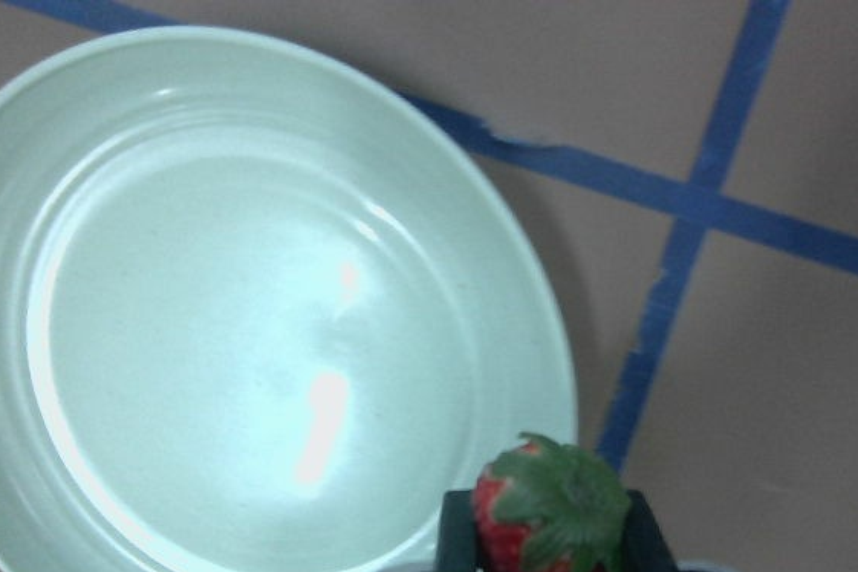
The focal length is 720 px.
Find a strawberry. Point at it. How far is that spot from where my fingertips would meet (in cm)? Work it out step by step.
Where the fingertips would meet: pixel (545, 538), depth ≈ 15.9 cm
Strawberry: pixel (551, 505), depth ≈ 12.8 cm
Forward = object depth - fingertip depth = 12.8 - 15.9 = -3.1 cm
Right of the fingertips ≈ -0.1 cm
Down from the fingertips ≈ -1.3 cm
Straight-line distance = √(forward² + right² + down²) = √((-3.1)² + (-0.1)² + (-1.3)²) = 3.4 cm
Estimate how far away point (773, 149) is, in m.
0.195
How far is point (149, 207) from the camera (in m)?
0.212
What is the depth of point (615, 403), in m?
0.216
